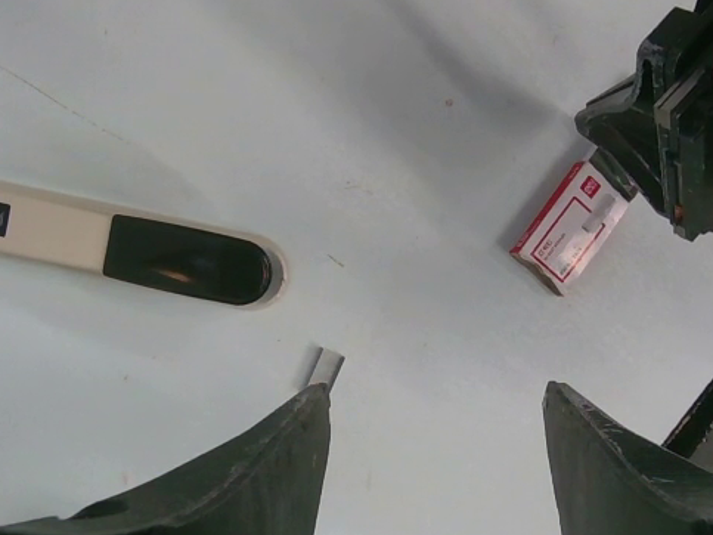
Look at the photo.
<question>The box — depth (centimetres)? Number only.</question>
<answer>32.3</answer>
